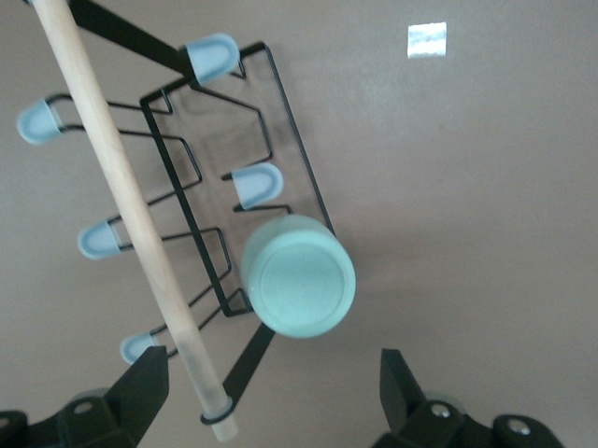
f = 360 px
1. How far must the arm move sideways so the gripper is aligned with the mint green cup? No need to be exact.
1 cm to the right
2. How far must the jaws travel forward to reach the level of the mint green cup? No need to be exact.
5 cm
